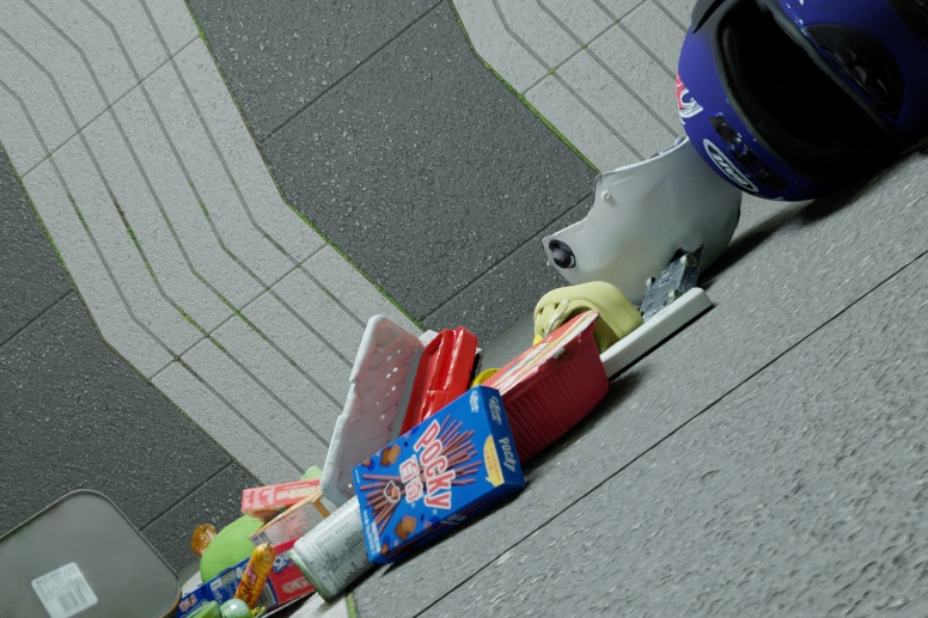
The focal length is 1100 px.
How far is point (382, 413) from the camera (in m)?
1.00
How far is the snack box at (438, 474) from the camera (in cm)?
86.3
